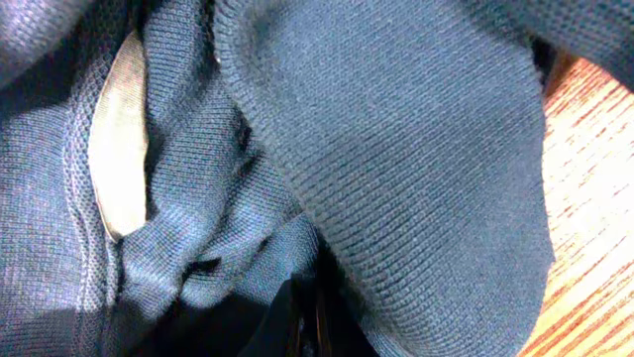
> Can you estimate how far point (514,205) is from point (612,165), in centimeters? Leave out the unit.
3.1
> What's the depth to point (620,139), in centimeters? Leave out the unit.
8.3
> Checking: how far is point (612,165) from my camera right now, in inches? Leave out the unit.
3.3
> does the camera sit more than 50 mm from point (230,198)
Yes
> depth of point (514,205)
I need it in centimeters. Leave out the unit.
8.0
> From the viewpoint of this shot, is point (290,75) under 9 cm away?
Yes
